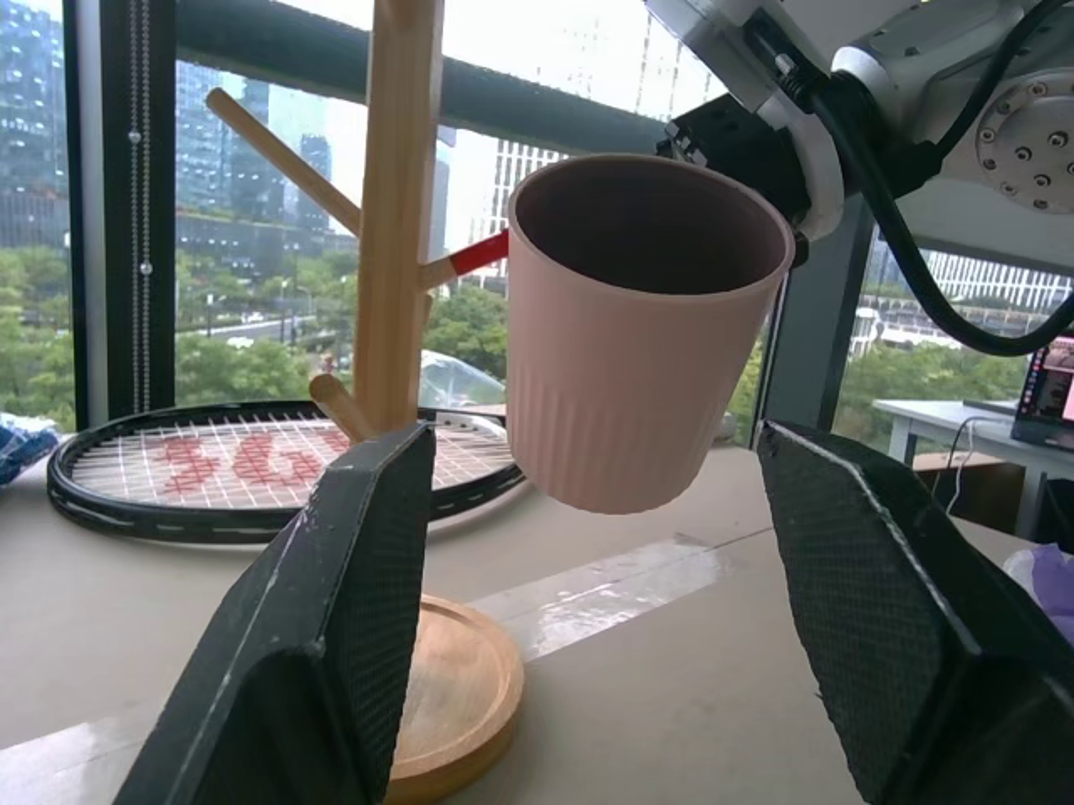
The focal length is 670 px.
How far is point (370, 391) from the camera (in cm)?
24.8
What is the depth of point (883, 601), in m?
0.067
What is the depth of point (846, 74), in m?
0.244
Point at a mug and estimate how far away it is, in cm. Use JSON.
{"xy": [643, 342], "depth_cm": 15.9}
